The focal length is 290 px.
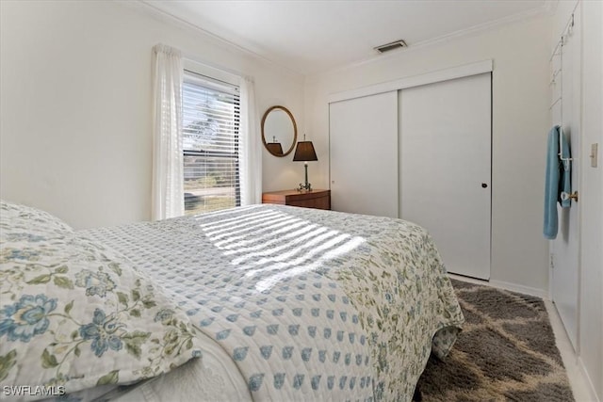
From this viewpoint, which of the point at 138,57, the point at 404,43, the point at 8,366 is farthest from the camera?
the point at 404,43

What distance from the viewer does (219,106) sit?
124 inches

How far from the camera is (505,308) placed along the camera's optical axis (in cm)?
230

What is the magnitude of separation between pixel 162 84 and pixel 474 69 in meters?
3.00

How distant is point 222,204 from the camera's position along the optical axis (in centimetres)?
320

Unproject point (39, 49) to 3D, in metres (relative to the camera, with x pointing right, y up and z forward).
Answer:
(-1.78, 1.03, 1.93)

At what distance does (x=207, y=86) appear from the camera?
3.03 meters

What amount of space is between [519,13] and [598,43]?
1.71 metres

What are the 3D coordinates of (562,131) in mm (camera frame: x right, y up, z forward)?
(1764, 470, 1924)

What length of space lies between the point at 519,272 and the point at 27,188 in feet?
13.3

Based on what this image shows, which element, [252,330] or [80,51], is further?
[80,51]

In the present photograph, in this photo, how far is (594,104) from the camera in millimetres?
1341

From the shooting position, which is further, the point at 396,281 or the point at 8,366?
the point at 396,281

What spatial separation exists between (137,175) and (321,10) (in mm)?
2174

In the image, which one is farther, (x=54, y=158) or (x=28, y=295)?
(x=54, y=158)

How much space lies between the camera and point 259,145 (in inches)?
136

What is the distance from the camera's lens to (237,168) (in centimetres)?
336

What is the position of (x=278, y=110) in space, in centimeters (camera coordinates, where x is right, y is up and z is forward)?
(-31, 121, 381)

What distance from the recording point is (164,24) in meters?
2.59

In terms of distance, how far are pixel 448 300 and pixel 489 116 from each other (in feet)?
6.95

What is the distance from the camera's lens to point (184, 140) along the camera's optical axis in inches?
110

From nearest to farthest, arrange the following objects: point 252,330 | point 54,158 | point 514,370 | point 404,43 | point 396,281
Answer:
point 252,330
point 396,281
point 514,370
point 54,158
point 404,43

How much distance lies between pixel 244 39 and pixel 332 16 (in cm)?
101
